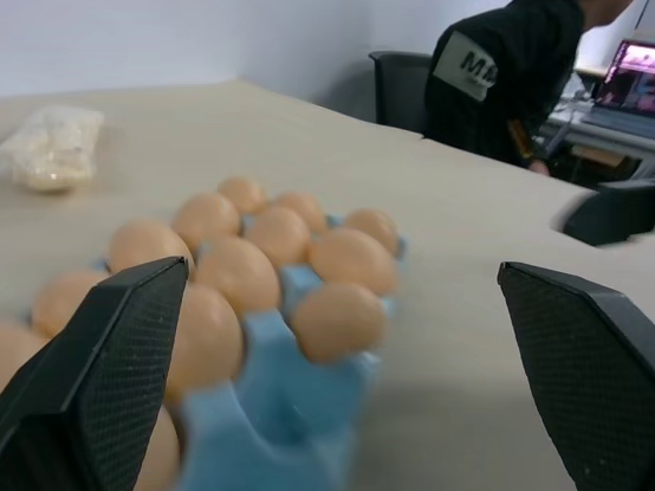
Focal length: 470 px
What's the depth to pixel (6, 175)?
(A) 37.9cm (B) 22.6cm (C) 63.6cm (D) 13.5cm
A
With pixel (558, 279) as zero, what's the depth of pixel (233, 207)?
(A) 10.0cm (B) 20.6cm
B
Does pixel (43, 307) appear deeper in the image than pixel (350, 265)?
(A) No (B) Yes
A
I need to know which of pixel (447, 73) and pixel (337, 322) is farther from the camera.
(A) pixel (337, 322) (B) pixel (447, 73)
B
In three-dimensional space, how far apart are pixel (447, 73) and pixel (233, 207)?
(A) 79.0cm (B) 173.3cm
A
